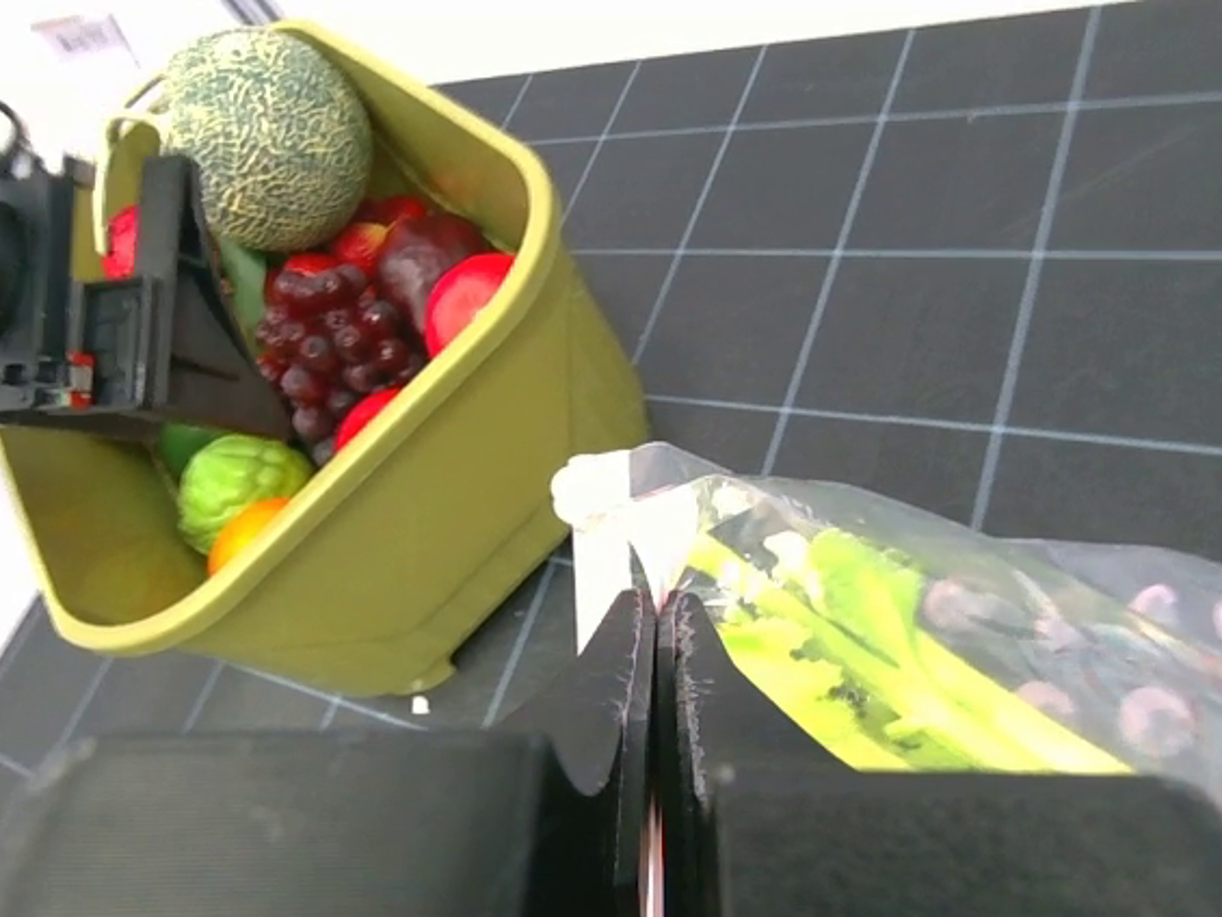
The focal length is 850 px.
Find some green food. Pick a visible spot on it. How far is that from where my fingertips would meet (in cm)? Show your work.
Where the fingertips would meet: pixel (657, 620), depth ≈ 14.9 cm
Green food: pixel (234, 474), depth ≈ 45.1 cm
Forward = object depth - fingertip depth = 45.1 - 14.9 = 30.2 cm
Right of the fingertips ≈ -23.2 cm
Down from the fingertips ≈ -4.1 cm
Straight-line distance = √(forward² + right² + down²) = √(30.2² + (-23.2)² + (-4.1)²) = 38.3 cm
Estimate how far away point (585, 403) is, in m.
0.392
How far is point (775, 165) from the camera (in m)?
0.539
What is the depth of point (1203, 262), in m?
0.402
